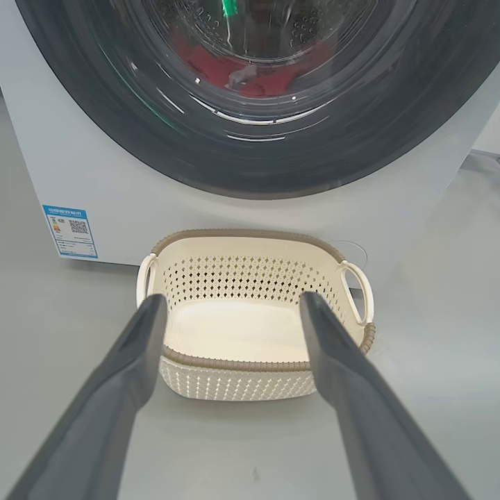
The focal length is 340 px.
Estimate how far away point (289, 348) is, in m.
0.476
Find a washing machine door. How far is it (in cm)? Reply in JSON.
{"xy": [269, 171], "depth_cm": 35.1}
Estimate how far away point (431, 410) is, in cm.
45.4
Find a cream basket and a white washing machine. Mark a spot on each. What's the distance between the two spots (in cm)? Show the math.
Cream basket: pixel (242, 239), depth ≈ 43.5 cm
White washing machine: pixel (117, 201), depth ≈ 41.4 cm
Difference across the image ≈ 16.0 cm
Depth difference = 43.5 - 41.4 = 2.1 cm
Total distance = sqrt(difference across the image^2 + depth difference^2) = sqrt(16.0^2 + 2.1^2) = 16.1 cm
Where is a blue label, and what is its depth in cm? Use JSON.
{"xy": [71, 232], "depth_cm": 46.3}
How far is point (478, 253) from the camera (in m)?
0.688
